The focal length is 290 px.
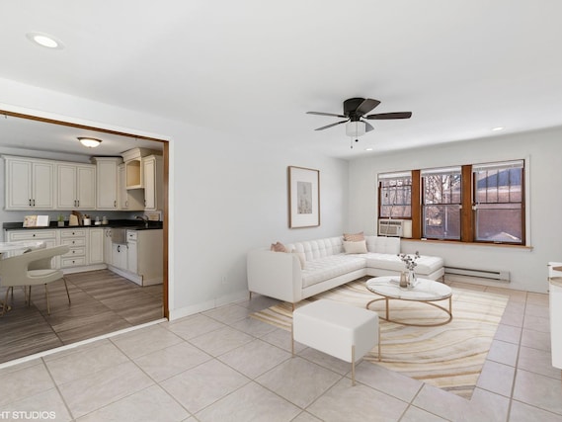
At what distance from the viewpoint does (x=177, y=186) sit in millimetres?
3799

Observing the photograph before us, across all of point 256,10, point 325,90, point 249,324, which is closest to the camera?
point 256,10

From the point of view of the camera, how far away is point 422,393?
212 centimetres

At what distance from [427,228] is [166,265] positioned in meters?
4.86

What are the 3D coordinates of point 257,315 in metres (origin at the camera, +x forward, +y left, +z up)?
(3.82, 0.30, -1.37)

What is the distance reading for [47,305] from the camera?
3.87 m

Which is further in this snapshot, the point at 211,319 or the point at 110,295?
the point at 110,295

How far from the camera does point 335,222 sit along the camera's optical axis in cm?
654

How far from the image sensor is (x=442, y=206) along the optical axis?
554 centimetres

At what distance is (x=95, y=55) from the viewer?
228 cm

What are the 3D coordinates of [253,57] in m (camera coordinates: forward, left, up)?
(2.27, 0.21, 1.19)

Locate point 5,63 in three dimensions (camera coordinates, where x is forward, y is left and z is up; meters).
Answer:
(2.41, 2.19, 1.17)

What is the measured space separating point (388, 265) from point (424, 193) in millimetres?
1854

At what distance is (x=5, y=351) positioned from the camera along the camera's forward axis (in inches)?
115

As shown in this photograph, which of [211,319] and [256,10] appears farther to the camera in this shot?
[211,319]

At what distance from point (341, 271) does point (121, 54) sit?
391cm

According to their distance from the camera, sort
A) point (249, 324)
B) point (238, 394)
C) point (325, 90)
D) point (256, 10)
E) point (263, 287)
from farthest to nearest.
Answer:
point (263, 287) → point (249, 324) → point (325, 90) → point (238, 394) → point (256, 10)

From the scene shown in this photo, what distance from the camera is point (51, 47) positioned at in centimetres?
217

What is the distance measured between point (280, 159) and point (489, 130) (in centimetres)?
334

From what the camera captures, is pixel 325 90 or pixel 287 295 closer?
pixel 325 90

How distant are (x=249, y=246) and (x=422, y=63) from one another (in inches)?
135

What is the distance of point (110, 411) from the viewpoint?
2041 mm

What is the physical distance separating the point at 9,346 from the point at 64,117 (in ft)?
7.73
